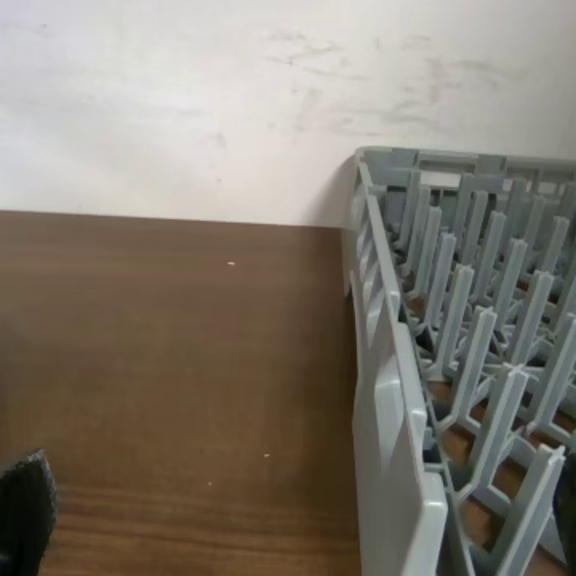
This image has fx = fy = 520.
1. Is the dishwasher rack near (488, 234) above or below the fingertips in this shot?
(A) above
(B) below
A
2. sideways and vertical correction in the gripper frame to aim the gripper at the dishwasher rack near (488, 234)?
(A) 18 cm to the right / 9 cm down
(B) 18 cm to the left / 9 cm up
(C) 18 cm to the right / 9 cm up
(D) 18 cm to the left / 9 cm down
A
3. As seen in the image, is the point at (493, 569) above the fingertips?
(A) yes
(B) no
B
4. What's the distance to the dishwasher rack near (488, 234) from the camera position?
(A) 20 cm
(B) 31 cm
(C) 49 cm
C
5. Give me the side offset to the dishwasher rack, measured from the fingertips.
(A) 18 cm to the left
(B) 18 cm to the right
B
